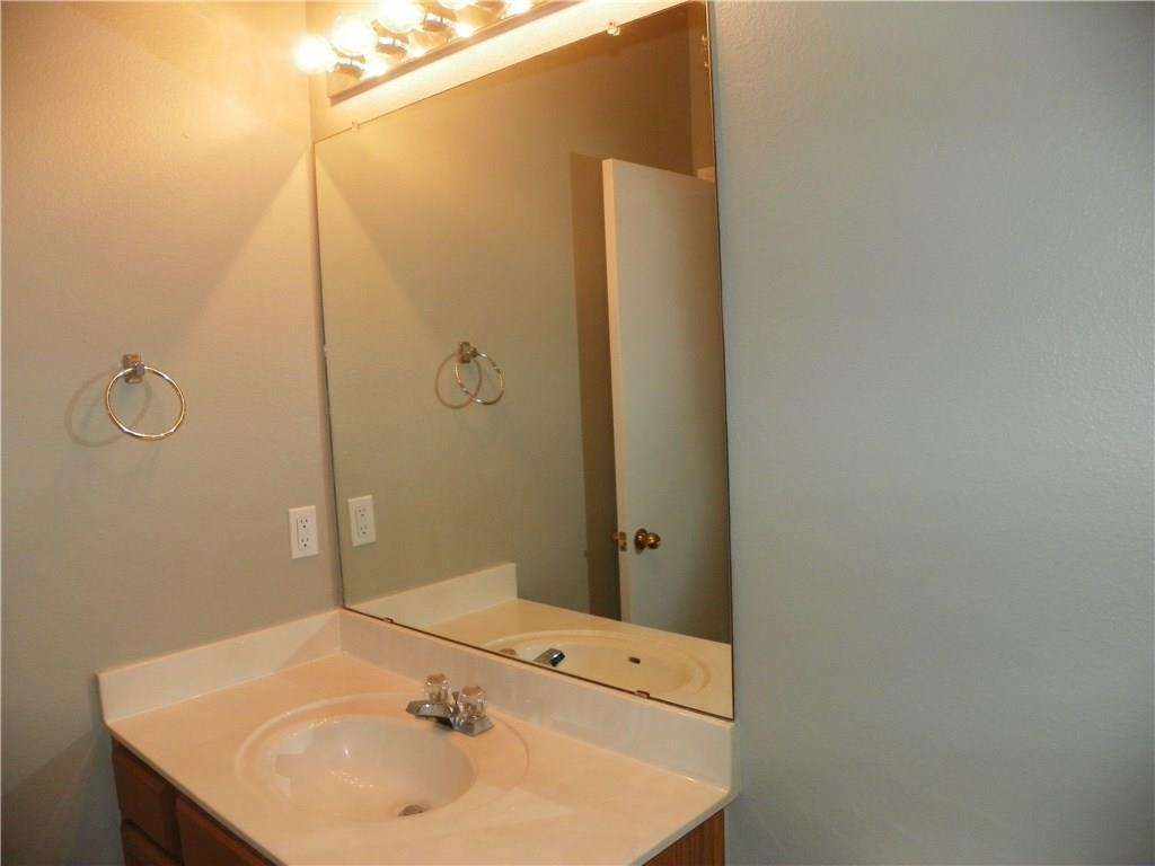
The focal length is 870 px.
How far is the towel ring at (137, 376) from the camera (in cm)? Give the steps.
Opposite edges: (108, 380), (182, 426)
Real span ≈ 17.0 cm
Span in pixels = √((182 - 108)² + (426 - 380)²) = 87 px
Distance = focal length × real span / span in pixels = 870 × 17.0 / 87 = 170.0 cm
